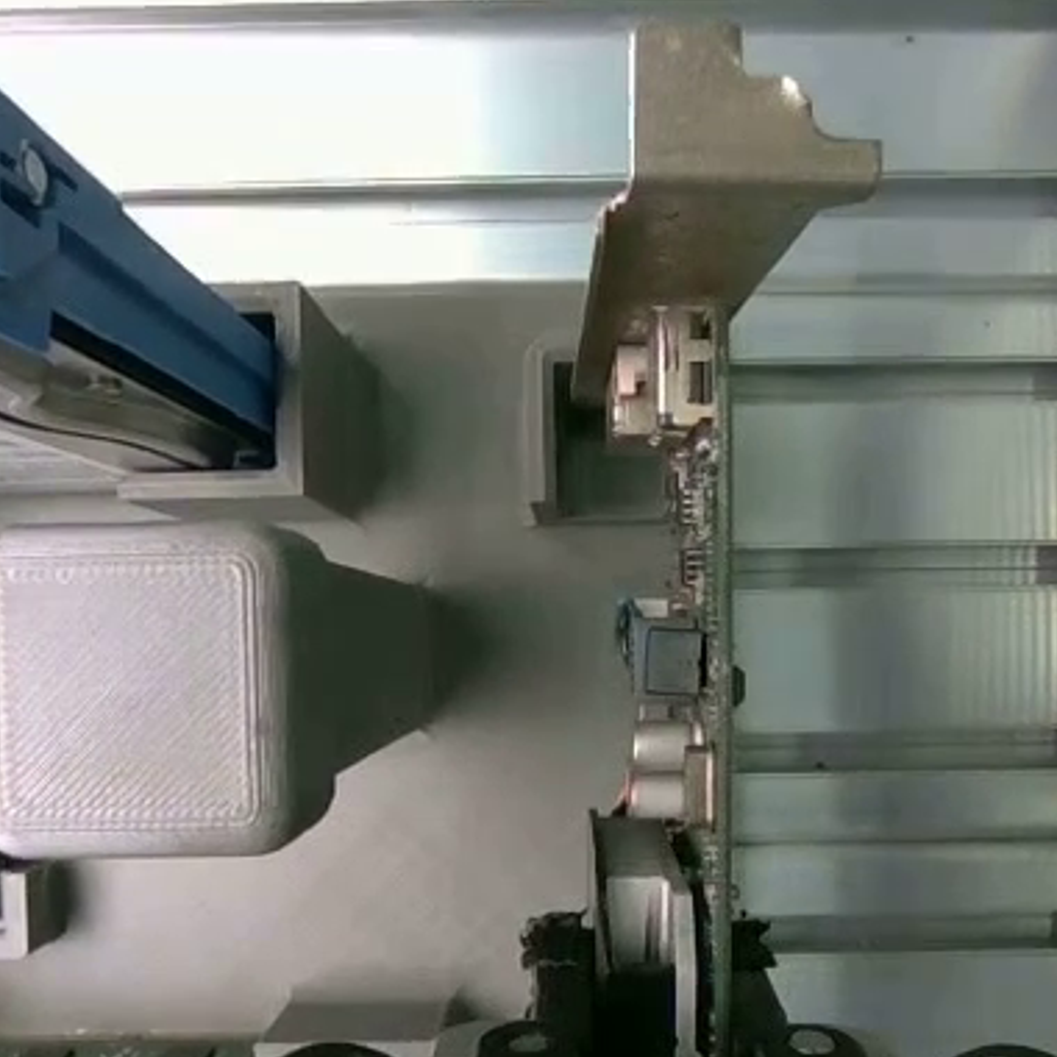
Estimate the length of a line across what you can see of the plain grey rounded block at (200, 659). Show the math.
True size ≈ 2.8 cm
Edges: (198, 523), (203, 854)
Size in the image = √((203 - 198)² + (854 - 523)²) = 331 px
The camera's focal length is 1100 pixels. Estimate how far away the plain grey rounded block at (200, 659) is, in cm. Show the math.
Distance from the camera = focal length × true size / size in the image = 1100 × 2.8 / 331 = 9.3 cm
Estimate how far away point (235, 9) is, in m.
0.236
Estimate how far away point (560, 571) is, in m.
0.233
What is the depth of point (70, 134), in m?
0.237
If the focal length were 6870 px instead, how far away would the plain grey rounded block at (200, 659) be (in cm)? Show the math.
Distance from the camera = focal length × true size / size in the image = 6870 × 2.8 / 331 = 58.1 cm
